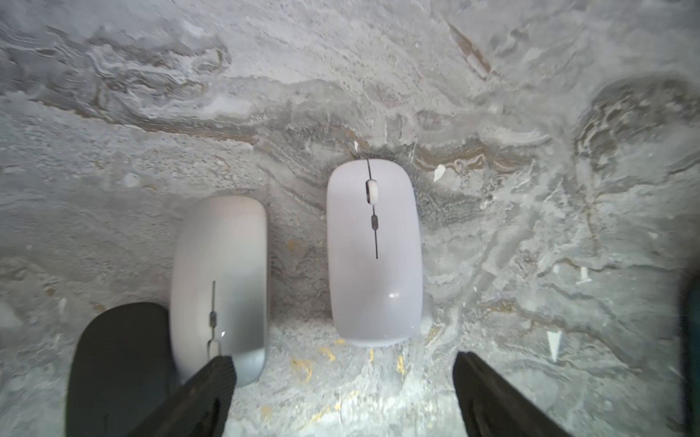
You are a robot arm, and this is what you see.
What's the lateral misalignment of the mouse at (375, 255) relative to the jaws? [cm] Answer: 1.8 centimetres to the right
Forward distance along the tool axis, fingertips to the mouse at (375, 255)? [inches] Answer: 2.2 inches
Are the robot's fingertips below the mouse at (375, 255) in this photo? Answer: yes
